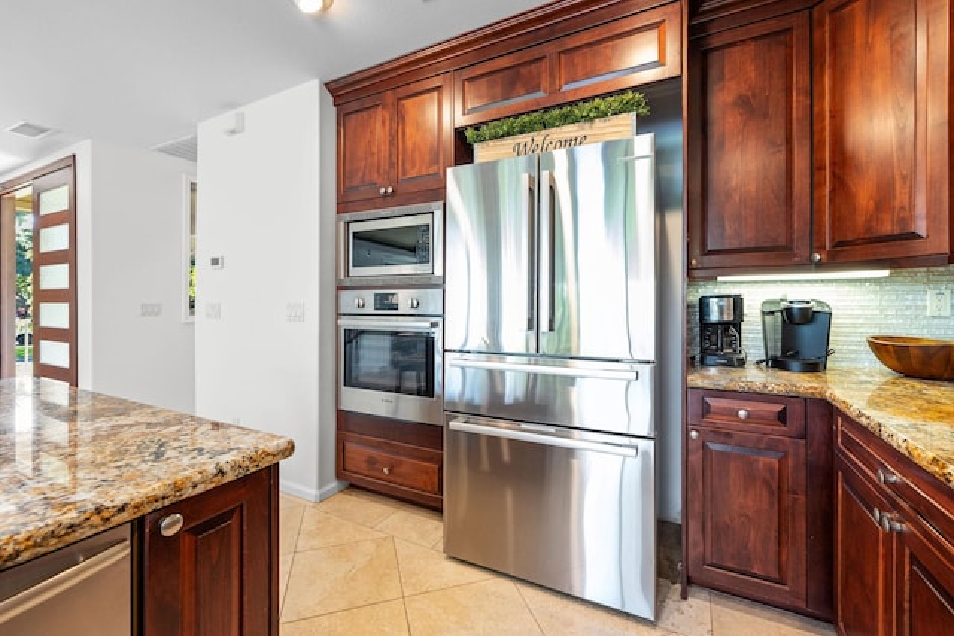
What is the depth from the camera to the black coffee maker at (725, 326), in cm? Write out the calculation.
Opposite edges: (721, 294), (722, 366)
True span across the line of sight ≈ 32.9 cm
Span in the image = √((722 - 721)² + (366 - 294)²) = 72 px
Focal length ≈ 440 px
Distance from the camera = focal length · true span / span in the image = 440 · 32.9 / 72 = 201.1 cm
